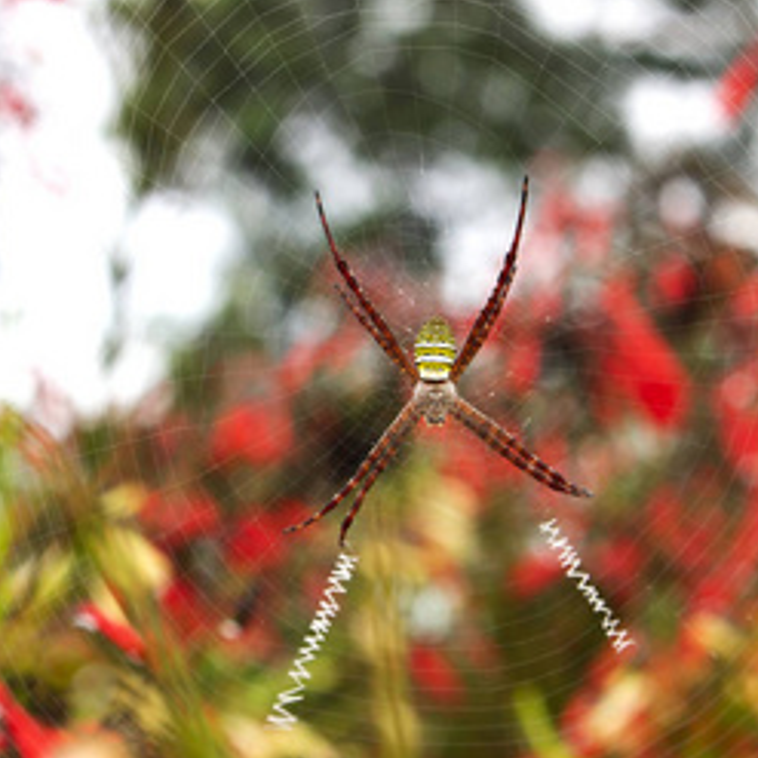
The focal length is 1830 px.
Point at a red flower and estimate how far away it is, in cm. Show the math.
Pixel: (639, 357)
Opposite edges: (606, 286), (673, 425)
Size in pixels = √((673 - 606)² + (425 - 286)²) = 154 px
Actual size ≈ 3.5 cm
Depth = focal length · actual size / size in pixels = 1830 · 3.5 / 154 = 41.6 cm
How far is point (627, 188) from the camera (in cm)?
45.4
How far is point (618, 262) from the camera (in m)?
0.435
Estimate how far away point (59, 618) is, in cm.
33.2
